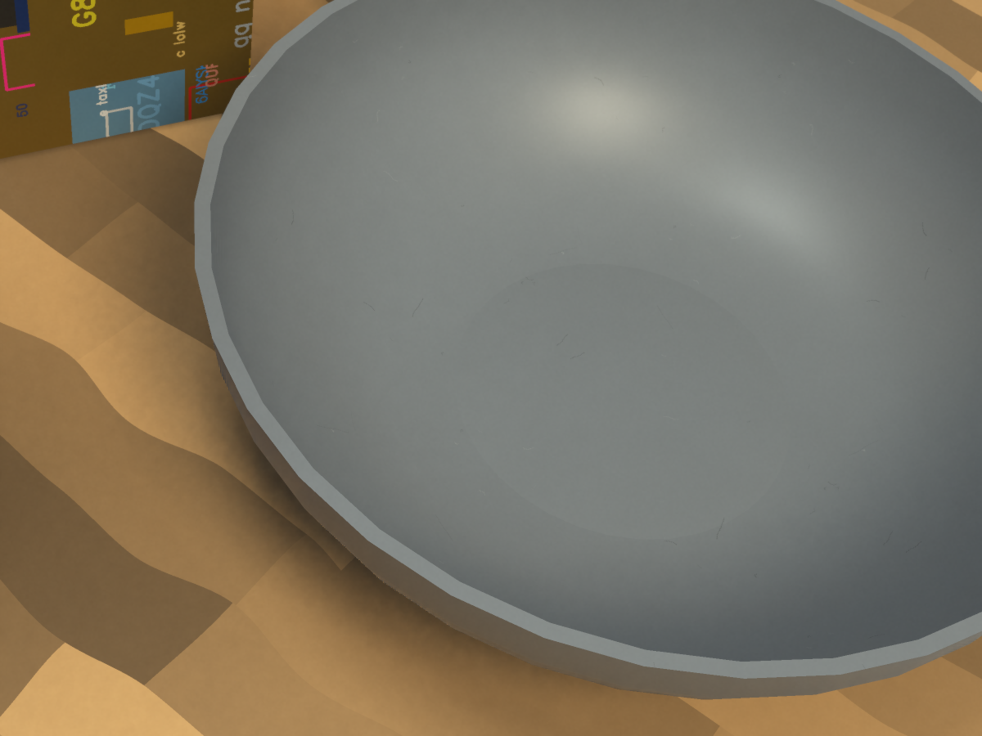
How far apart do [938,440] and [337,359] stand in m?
0.130

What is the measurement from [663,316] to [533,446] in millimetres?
51

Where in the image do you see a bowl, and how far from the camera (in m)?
(619, 327), 0.358 m

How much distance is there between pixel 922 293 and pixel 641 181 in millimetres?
71

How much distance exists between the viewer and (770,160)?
14.88 inches

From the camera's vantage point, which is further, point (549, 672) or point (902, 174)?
point (902, 174)

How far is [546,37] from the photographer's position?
37.2 cm

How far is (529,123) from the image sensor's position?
37.4cm

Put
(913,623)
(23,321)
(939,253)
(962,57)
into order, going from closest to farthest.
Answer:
1. (913,623)
2. (23,321)
3. (939,253)
4. (962,57)

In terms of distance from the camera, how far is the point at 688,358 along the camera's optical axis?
0.355m

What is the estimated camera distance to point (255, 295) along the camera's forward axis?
0.315m

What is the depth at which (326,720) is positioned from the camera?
0.956 ft

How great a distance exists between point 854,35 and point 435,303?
0.116 metres

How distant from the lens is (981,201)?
0.354m

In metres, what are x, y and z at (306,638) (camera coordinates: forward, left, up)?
(0.301, 0.036, -0.052)

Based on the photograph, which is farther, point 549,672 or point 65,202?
point 65,202

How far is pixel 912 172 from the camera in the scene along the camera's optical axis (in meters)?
0.365

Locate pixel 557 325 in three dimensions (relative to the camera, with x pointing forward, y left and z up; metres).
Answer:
(0.355, -0.015, 0.010)
